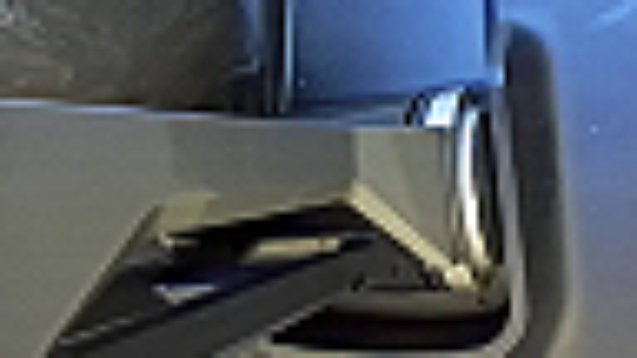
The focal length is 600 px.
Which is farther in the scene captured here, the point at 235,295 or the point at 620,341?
the point at 620,341

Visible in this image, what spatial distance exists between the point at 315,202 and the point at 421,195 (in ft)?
0.25

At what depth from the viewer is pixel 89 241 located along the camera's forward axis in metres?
0.13

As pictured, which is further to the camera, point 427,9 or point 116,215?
point 427,9

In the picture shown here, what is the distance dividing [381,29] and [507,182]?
20.2cm

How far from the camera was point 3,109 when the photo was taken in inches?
4.67

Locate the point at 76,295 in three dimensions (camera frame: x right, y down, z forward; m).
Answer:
(-0.048, 0.024, 0.132)

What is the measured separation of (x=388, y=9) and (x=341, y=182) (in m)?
0.28

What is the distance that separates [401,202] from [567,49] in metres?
0.18

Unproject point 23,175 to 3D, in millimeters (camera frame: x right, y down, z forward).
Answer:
(-54, -1, 121)

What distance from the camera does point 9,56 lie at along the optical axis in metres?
0.30

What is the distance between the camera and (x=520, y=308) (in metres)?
0.34

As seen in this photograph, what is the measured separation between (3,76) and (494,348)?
0.29 metres

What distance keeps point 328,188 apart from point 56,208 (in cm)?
11.2

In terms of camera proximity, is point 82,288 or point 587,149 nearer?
point 82,288

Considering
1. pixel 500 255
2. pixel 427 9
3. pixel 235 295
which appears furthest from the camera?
pixel 427 9

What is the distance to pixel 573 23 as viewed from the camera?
1.181 feet

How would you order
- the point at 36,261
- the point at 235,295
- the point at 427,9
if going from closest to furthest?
the point at 36,261 < the point at 235,295 < the point at 427,9

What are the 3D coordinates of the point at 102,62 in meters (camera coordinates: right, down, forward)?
(-0.109, -0.060, 0.328)

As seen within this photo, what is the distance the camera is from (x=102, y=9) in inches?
12.65

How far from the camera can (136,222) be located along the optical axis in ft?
0.47

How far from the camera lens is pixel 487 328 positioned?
1.141ft

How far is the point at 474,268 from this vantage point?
0.32m
